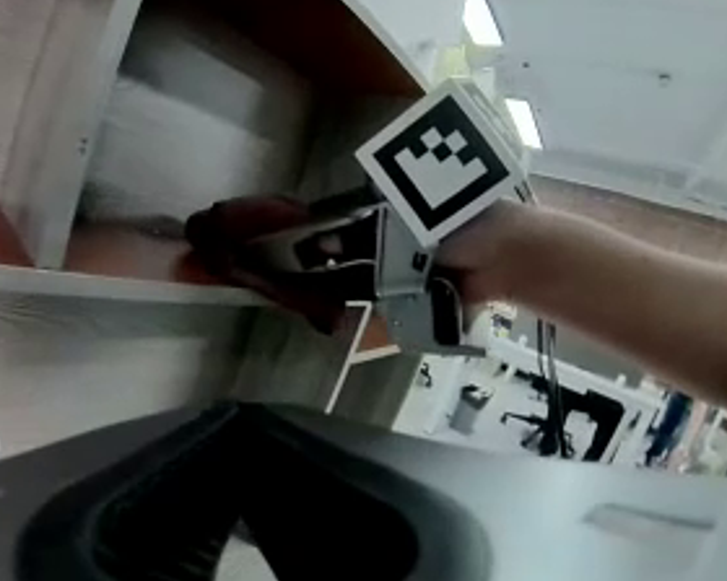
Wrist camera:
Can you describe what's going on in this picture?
A person's arm reaches in from the right, holding a gripper-like device up to an open shelving unit with pale panels and a reddish-brown interior. Dark gripper parts fill the bottom of the view, and a bright room with ceiling lights and assorted equipment is visible in the background.
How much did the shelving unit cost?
The photo doesn't show what the shelving unit cost, so I can't tell.
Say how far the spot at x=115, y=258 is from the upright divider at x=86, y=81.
about 4.2 inches
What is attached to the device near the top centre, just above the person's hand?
A black-and-white square marker
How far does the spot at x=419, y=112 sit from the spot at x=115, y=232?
about 8.8 inches
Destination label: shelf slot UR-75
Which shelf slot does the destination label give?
The label gives shelf slot UR-75.
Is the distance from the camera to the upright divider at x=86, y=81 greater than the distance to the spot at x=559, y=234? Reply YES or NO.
NO
